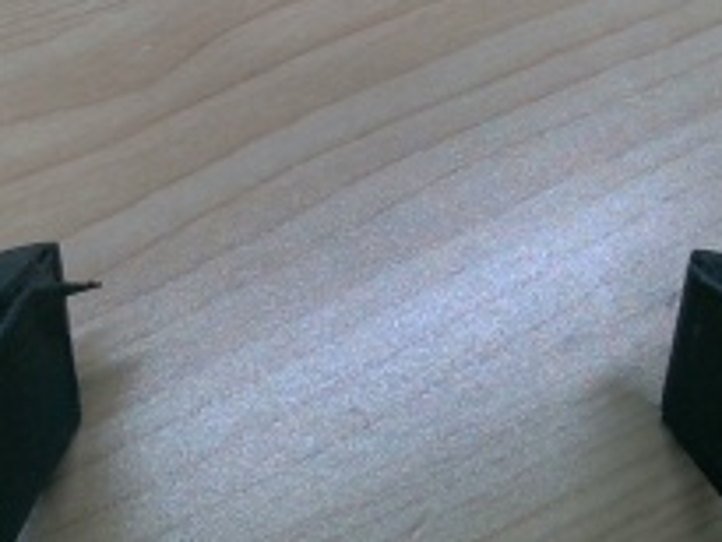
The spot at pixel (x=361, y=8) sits 0.14m from the camera.
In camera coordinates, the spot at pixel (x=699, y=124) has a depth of 0.13m.
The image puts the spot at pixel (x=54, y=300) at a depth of 0.08m.
